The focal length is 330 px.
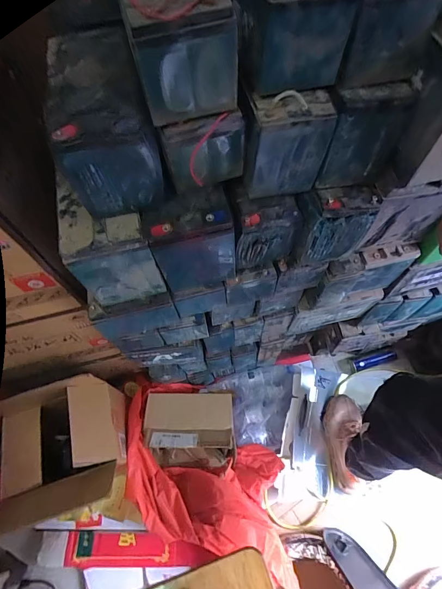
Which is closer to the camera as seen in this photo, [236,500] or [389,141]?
[389,141]

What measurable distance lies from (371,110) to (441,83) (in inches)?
3.09

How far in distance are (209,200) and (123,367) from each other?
0.760 metres

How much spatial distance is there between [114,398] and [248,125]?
0.800 m

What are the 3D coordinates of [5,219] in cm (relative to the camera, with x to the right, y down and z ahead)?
(-29.2, -10.2, 44.5)

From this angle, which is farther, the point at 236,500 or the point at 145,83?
the point at 236,500

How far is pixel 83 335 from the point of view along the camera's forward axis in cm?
79.1

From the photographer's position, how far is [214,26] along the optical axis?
11.74 inches

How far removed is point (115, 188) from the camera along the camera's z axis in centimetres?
40.4

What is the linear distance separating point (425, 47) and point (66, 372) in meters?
1.062

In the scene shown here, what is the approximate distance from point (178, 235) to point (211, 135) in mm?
131

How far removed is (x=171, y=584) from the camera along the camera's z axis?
1.747 feet

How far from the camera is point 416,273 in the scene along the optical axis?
736 mm

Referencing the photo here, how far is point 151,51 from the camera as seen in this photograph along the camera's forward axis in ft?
0.997

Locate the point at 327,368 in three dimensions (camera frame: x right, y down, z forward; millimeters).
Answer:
(385, 267, 1191)

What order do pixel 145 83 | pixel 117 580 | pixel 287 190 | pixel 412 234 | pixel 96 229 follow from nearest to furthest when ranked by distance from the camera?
pixel 145 83
pixel 96 229
pixel 287 190
pixel 412 234
pixel 117 580

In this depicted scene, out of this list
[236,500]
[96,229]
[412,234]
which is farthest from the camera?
[236,500]

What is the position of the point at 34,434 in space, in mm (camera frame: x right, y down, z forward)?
(-498, 374, 878)

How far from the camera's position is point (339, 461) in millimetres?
1034

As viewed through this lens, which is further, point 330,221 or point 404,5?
point 330,221

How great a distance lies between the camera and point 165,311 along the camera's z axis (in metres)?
0.619

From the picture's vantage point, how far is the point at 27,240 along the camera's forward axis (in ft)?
1.602

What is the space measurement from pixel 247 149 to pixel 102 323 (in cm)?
38.1
